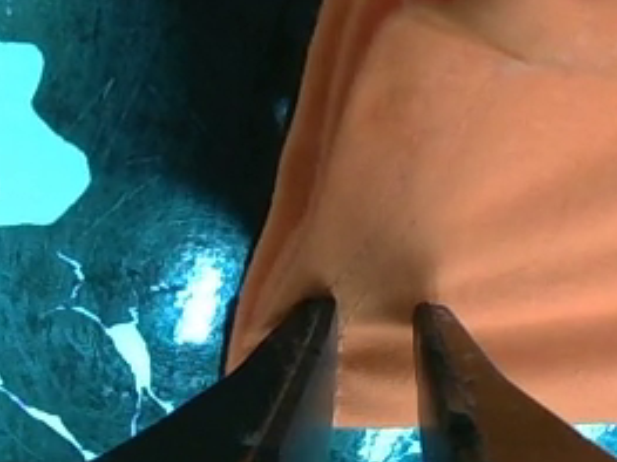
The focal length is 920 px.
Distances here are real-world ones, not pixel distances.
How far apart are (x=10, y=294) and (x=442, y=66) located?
0.241ft

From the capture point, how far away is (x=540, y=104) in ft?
0.39

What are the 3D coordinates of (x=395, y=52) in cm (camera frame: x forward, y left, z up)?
(11.5, -1.1, 2.3)

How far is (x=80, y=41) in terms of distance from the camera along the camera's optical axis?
0.375 feet

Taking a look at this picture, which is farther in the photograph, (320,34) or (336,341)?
(336,341)

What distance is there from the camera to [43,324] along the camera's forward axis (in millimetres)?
147

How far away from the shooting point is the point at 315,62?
12.0 centimetres

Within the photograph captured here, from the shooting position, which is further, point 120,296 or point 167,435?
point 120,296

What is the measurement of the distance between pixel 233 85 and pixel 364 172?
0.071 ft

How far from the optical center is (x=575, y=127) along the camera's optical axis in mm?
122

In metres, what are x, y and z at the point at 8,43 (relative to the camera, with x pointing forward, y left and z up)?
(0.113, 0.036, 0.023)

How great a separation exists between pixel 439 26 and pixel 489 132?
1.8 cm

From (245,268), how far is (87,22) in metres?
0.05

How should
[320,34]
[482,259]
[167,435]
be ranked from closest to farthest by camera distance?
[167,435] < [320,34] < [482,259]

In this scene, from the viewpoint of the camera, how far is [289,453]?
0.10m

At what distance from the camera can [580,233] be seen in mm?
135

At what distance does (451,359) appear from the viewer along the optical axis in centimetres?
11.3

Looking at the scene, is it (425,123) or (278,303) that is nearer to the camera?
(425,123)

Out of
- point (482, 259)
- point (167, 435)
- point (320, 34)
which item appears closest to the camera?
point (167, 435)

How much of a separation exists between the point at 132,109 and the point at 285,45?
0.02 m

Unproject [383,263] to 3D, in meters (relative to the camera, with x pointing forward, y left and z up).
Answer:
(0.138, -0.012, -0.005)

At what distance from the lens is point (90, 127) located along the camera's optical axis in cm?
12.3
